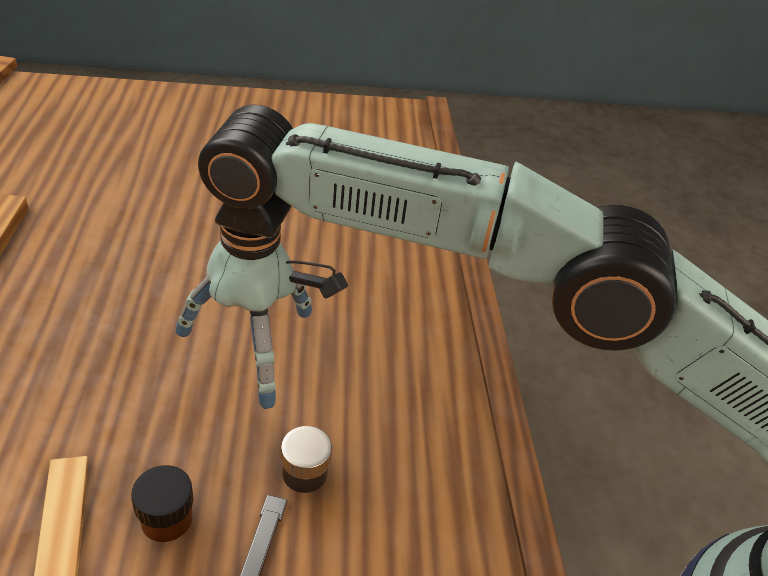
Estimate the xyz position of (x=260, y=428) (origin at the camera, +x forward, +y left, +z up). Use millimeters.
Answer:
(1017, 171, -195)

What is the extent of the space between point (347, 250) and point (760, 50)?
3.09 metres

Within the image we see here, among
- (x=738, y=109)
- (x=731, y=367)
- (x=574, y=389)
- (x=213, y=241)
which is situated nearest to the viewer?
(x=731, y=367)

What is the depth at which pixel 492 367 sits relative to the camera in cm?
113.4

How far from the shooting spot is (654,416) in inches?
87.03

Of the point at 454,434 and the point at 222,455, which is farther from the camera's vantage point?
the point at 454,434

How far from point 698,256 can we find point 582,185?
55.9 centimetres

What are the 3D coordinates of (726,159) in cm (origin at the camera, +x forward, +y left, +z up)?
(339.3, -158.7, 59.5)

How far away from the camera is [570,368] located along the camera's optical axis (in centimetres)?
231.7

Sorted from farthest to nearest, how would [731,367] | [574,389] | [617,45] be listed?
[617,45]
[574,389]
[731,367]

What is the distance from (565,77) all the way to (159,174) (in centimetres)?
263.8

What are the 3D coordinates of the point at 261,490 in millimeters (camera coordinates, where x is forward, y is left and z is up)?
(947, 158, -262)

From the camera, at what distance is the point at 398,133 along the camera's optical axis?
1.63 meters

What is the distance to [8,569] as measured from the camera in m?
0.84

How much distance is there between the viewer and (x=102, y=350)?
1.09 m

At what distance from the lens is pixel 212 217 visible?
1.34 meters

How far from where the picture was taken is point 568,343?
2398mm

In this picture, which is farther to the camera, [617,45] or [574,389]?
[617,45]

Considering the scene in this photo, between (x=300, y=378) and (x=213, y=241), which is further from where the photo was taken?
(x=213, y=241)

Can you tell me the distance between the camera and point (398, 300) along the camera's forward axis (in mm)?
1235

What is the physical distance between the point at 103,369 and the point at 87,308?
13.3 centimetres

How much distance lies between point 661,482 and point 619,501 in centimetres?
15.3

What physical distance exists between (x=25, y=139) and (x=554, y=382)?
5.230 ft
